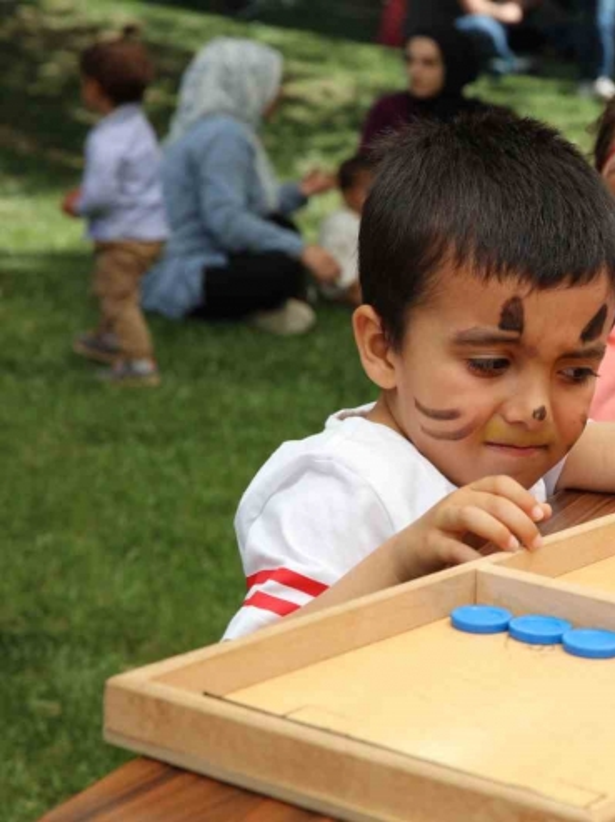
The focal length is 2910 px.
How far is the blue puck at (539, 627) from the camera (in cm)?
136.2
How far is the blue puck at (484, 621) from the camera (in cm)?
137.5
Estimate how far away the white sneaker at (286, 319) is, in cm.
722.7
